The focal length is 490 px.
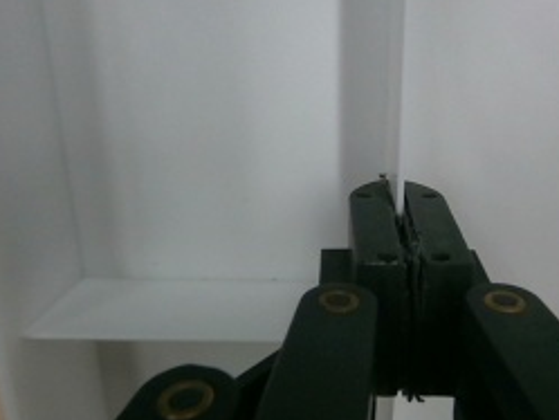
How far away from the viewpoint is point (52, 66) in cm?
19.2

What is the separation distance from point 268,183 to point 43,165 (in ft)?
0.264

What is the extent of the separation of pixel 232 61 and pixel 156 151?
0.045 m

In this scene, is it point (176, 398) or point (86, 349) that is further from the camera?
point (86, 349)

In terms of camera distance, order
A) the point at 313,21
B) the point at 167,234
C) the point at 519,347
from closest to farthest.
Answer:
1. the point at 519,347
2. the point at 313,21
3. the point at 167,234

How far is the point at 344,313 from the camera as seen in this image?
77 millimetres

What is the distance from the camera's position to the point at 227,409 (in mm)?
63

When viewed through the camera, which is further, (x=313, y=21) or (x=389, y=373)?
(x=313, y=21)

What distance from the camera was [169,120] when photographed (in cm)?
19.2

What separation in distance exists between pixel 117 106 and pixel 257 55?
2.23 inches

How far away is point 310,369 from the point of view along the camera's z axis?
6.6 cm

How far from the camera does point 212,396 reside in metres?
0.065

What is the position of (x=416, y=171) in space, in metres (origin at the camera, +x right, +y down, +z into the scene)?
(0.052, -0.014, 0.179)

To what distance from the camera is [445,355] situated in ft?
0.285

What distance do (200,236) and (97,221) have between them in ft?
0.133

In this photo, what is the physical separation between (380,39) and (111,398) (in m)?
0.181

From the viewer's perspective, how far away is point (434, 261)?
85 millimetres

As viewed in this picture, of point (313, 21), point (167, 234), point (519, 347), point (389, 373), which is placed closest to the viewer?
point (519, 347)

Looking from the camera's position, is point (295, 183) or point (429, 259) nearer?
point (429, 259)

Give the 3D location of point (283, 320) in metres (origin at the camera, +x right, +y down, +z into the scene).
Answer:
(0.002, 0.039, 0.176)

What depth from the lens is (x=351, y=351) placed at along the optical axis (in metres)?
0.068

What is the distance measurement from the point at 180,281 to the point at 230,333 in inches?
1.54

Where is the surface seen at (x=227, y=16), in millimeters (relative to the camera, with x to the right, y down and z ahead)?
(-19, -71, 182)
